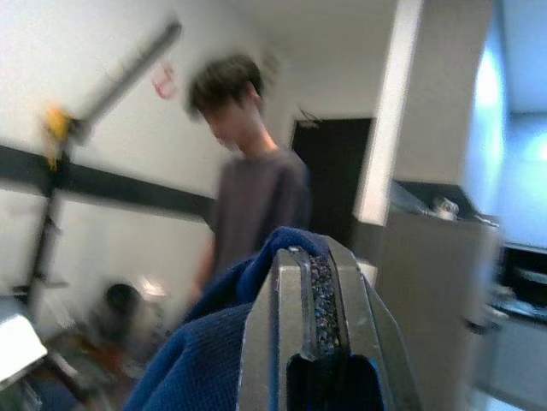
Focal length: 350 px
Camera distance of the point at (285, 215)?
0.933 m.
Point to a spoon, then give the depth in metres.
Not in this picture.
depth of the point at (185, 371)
0.087 m.
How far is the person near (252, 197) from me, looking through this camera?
0.976 m.
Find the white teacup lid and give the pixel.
White teacup lid not found.
